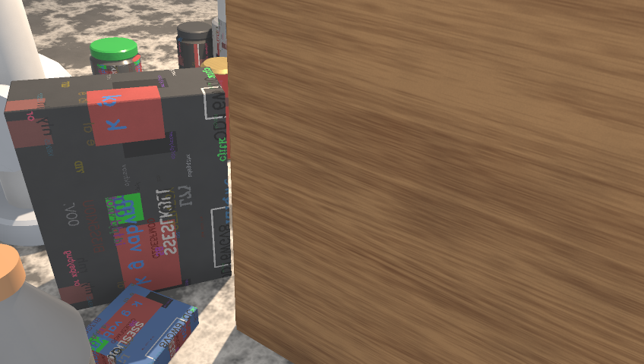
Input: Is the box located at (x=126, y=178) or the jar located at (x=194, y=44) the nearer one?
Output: box
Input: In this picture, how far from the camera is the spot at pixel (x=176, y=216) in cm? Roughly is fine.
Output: 45
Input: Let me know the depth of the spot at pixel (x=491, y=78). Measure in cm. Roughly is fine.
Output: 23
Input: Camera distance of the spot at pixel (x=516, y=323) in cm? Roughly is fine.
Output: 29
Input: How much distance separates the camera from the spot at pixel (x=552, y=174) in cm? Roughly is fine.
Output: 24
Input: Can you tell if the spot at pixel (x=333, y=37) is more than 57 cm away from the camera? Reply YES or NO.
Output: NO
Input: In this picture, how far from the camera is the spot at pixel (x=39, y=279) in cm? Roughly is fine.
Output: 49
